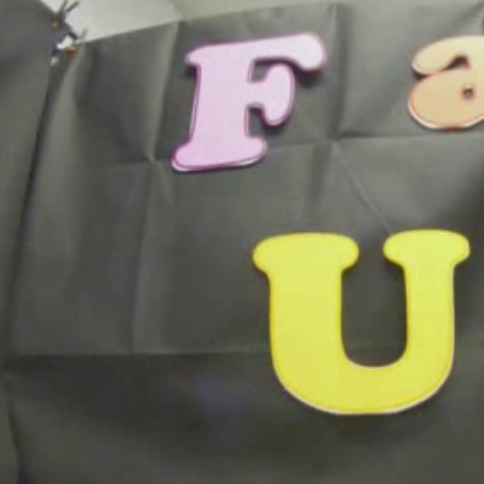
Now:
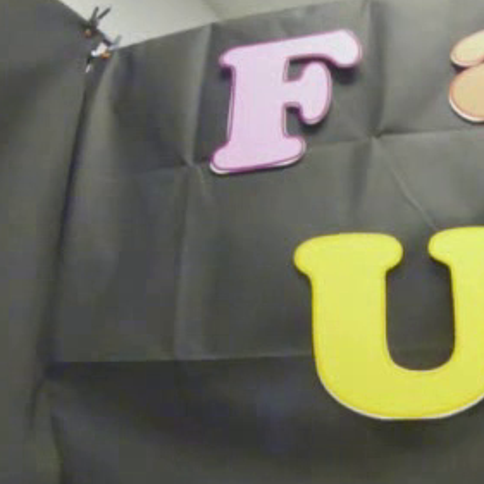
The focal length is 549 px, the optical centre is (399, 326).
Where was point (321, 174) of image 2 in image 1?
[280, 175]
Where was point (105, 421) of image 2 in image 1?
[63, 414]
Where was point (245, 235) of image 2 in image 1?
[204, 232]
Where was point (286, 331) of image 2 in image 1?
[243, 327]
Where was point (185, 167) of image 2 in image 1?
[146, 164]
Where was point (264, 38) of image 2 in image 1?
[230, 38]
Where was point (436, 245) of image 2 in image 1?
[391, 246]
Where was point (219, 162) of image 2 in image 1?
[181, 160]
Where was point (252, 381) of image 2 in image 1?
[208, 376]
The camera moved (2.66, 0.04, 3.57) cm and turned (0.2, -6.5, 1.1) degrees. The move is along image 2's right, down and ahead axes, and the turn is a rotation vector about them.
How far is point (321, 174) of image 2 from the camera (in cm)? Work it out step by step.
In image 1: (280, 175)
Lens distortion: too large to triangulate
Depth ≈ 95.8 cm
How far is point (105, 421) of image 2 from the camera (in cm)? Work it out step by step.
In image 1: (63, 414)
Lens distortion: too large to triangulate
Depth ≈ 92.9 cm
